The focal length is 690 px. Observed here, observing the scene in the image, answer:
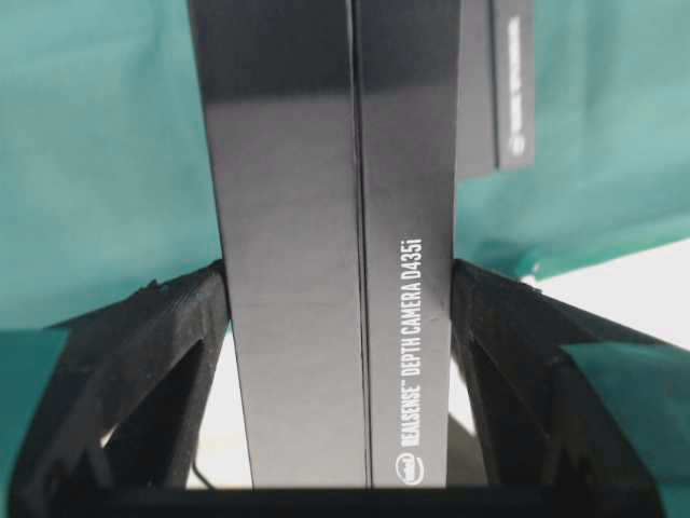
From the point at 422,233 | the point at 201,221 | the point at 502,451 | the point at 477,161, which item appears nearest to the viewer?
the point at 502,451

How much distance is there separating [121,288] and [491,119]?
0.923ft

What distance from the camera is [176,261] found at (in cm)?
47.9

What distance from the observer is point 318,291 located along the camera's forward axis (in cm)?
15.7

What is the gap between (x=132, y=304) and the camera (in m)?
0.128

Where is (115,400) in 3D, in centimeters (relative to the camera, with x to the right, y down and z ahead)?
(-3.2, 2.2, 10.2)

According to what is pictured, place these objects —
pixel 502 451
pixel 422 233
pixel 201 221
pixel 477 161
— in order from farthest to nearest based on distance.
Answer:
pixel 201 221 → pixel 477 161 → pixel 422 233 → pixel 502 451

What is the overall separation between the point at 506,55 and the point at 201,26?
0.784 ft

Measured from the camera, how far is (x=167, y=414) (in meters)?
0.134

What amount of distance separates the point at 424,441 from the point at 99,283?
360 millimetres

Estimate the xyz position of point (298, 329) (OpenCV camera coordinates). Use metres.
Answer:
(-0.008, 0.018, 0.160)

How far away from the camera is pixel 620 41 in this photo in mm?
432

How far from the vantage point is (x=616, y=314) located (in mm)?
559

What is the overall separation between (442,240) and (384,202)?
0.053 feet

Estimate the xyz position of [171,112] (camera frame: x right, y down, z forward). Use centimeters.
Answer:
(-9.9, -8.7, 42.2)

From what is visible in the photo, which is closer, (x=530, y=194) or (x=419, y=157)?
(x=419, y=157)

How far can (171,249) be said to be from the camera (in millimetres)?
474

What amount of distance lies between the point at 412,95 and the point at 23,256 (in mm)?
393

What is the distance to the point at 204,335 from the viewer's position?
0.480 ft

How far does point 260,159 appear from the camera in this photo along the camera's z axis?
0.144 meters

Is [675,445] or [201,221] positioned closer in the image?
[675,445]

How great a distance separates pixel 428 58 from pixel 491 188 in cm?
35.2

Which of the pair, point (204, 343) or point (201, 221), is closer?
point (204, 343)
